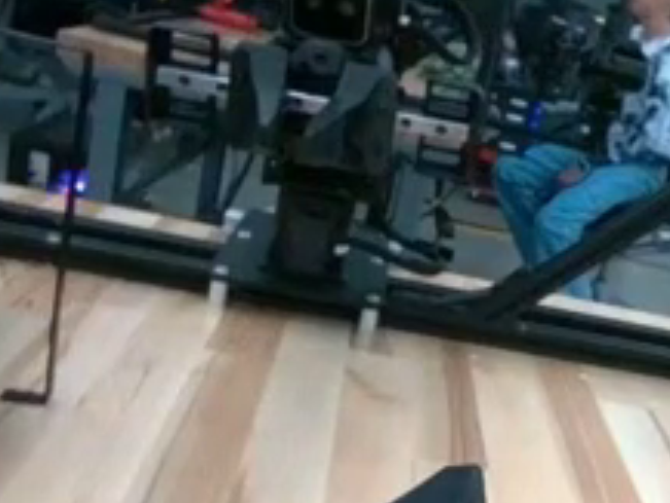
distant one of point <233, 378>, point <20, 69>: point <20, 69>
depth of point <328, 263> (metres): 0.78
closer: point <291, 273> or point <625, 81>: point <291, 273>
